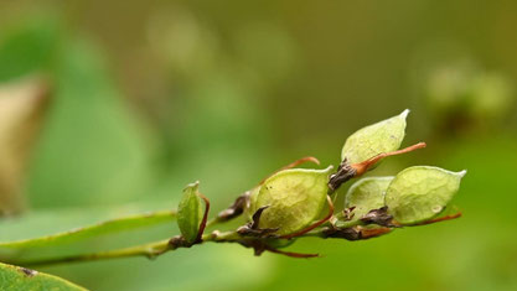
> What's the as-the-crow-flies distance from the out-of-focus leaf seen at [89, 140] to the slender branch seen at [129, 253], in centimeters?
About 8.3cm
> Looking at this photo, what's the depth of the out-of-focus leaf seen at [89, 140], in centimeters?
About 18.7cm
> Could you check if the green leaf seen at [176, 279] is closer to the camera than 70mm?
No
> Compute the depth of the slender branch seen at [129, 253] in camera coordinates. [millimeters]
About 107mm
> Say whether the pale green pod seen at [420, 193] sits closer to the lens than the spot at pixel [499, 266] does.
Yes
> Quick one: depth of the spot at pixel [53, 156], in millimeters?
About 181mm
